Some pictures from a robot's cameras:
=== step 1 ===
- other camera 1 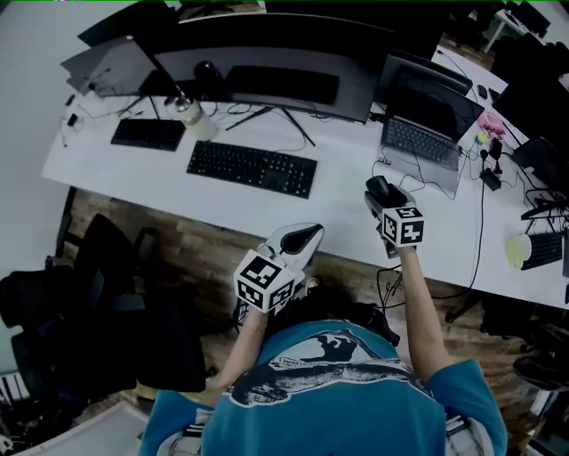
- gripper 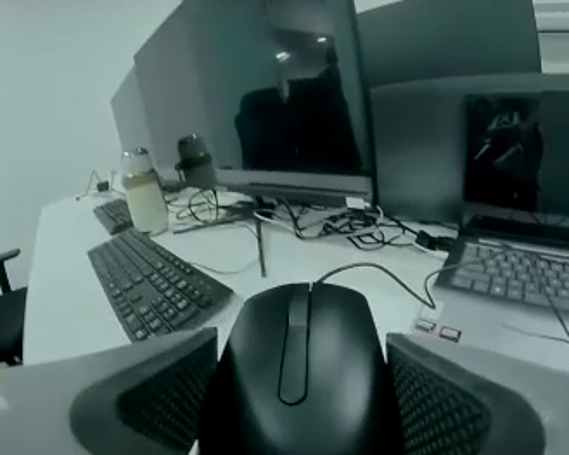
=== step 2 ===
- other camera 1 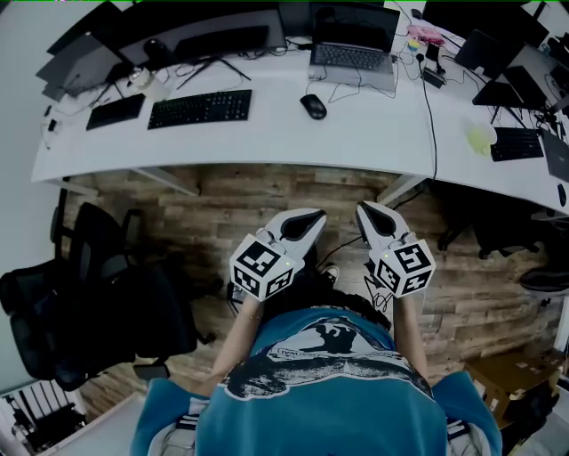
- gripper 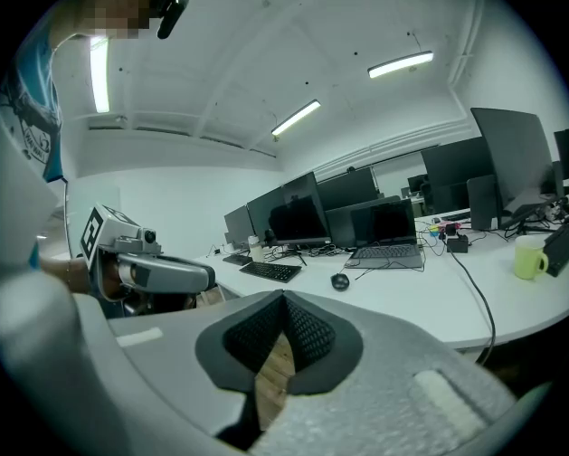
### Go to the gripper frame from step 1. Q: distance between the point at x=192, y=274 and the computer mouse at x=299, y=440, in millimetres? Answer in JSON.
{"estimate_mm": 322}

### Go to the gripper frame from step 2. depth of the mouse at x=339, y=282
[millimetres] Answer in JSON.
{"estimate_mm": 426}

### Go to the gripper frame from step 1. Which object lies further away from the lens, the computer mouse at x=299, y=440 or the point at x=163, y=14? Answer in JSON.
{"estimate": "point at x=163, y=14"}

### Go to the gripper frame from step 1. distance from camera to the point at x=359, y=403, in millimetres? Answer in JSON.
{"estimate_mm": 69}

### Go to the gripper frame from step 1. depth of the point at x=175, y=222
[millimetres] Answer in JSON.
{"estimate_mm": 653}

